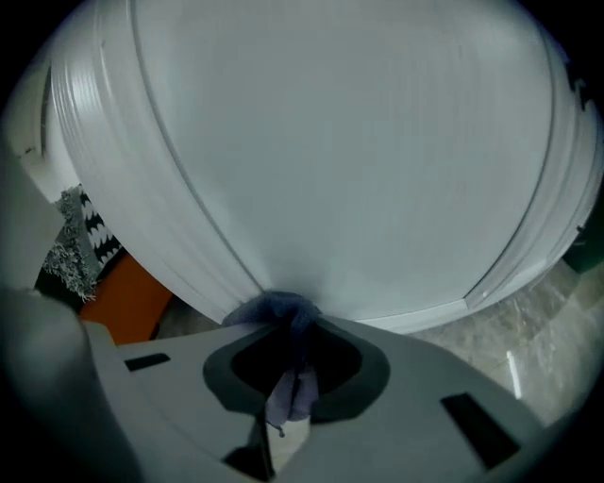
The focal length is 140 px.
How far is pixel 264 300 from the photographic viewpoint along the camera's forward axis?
0.341 feet

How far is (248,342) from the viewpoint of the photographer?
0.065m

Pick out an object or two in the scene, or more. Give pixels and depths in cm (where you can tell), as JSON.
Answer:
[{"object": "cloth", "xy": [282, 310], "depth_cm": 10.0}, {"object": "white door panel", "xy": [359, 159]}]

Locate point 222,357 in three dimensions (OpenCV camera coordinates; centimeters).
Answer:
(-3.7, 5.3, 5.0)

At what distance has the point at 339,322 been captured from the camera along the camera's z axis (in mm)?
89

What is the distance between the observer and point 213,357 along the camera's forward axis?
4.9 centimetres

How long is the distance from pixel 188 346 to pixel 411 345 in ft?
0.369

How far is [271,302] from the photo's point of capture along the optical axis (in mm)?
102

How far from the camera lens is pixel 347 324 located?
0.275 feet

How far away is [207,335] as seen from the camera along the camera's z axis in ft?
0.217

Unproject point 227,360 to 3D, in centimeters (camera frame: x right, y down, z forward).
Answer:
(-3.3, 5.3, 4.9)

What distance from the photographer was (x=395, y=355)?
0.049m
